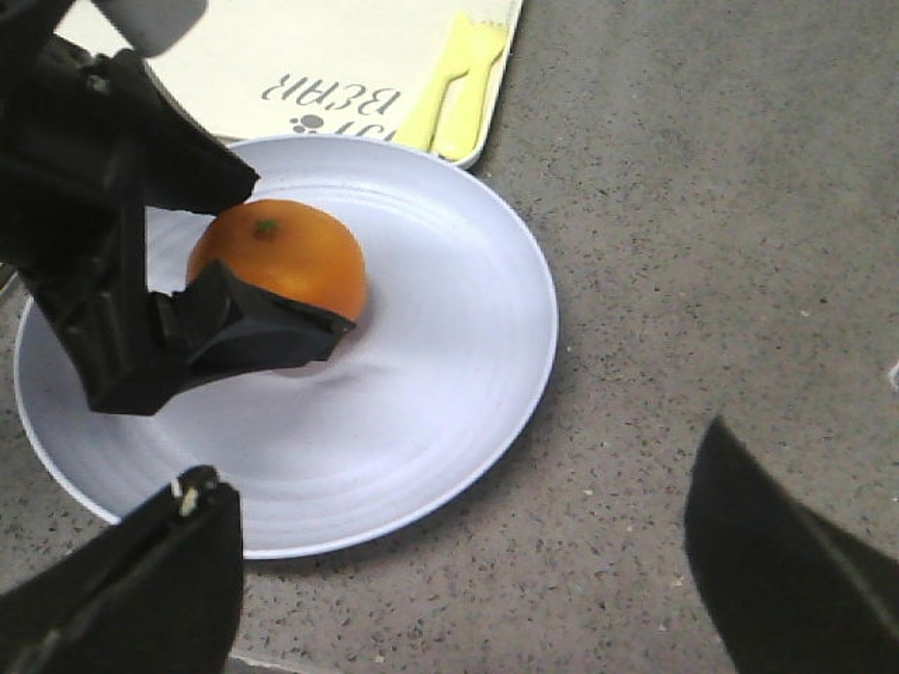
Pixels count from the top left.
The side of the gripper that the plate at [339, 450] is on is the left.
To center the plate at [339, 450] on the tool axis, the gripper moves 4.8 cm left and 8.0 cm down.
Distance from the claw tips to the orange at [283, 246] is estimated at 18.2 cm.
